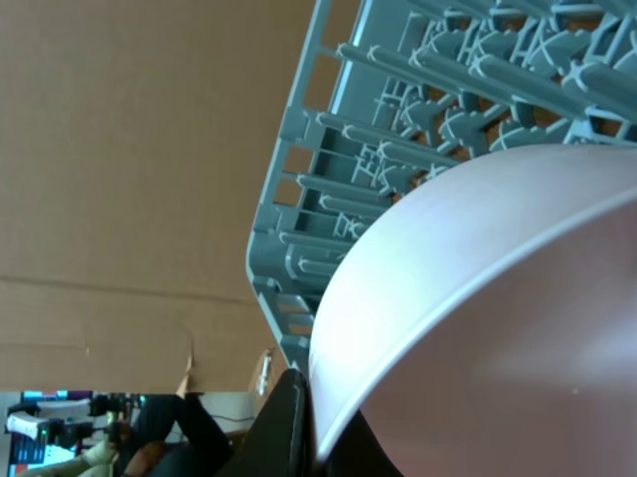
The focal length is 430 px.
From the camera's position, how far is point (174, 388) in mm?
566

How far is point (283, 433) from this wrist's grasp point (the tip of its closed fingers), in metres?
0.030

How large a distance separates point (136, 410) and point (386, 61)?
2121 mm

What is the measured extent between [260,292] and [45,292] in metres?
0.254

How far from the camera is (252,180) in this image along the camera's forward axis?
493 mm

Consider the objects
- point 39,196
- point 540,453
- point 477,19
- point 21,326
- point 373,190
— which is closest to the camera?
point 540,453

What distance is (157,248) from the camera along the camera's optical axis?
1.590 feet

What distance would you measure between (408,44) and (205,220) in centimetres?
28.1

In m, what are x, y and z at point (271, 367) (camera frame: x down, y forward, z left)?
(0.180, 0.600, 0.066)

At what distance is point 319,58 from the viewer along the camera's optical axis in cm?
38.7

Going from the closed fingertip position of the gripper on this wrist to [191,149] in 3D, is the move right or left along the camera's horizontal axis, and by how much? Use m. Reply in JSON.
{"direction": "left", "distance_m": 0.132}

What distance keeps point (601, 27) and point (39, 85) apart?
1.422 ft

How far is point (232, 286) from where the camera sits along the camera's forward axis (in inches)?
21.15

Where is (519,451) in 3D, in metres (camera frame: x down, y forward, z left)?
(0.070, 0.141, -0.066)

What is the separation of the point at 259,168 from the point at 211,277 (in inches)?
5.70

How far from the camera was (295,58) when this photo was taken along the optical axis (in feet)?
1.487

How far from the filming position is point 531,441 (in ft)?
0.464

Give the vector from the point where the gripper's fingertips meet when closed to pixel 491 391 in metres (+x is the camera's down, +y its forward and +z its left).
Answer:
(0.017, 0.047, -0.059)

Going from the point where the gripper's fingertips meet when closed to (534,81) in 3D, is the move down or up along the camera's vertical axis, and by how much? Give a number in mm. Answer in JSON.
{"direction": "up", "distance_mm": 108}

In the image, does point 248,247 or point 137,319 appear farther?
point 137,319

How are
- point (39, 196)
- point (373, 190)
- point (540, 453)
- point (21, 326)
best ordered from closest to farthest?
point (540, 453) < point (373, 190) < point (39, 196) < point (21, 326)

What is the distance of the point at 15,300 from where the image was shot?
1.482 ft

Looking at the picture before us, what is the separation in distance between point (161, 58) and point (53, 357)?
356 mm

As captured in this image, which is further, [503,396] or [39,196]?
[39,196]

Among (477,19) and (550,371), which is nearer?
(550,371)

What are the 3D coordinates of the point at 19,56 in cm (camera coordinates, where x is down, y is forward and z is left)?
(-16.0, 37.2, 26.3)

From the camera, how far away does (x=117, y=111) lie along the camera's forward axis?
41.6 cm
